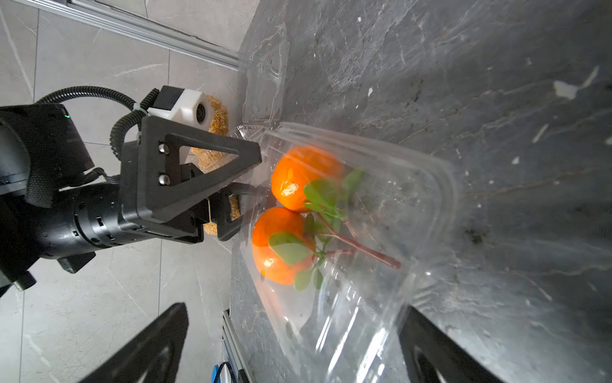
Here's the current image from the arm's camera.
> What move in the plane perpendicular to the gripper's axis makes the tool tip face the orange at (292, 168) head-on? (in inches) Roughly is fine.
left: 0 inches, then up: 1 inch
> What move in the plane perpendicular to the gripper's axis makes the tool tip face the container at (332, 322) head-on? (in inches) Roughly is fine.
right: 1 inch, then down: 4 inches
> In the direction the gripper is pointing, how far off is the container at (332, 322)? (in inches) Roughly is fine.
3 inches
> Measured only along the gripper's pointing direction, how far away from the fingertips is the orange at (292, 168)? (in inches) Roughly is fine.
4 inches
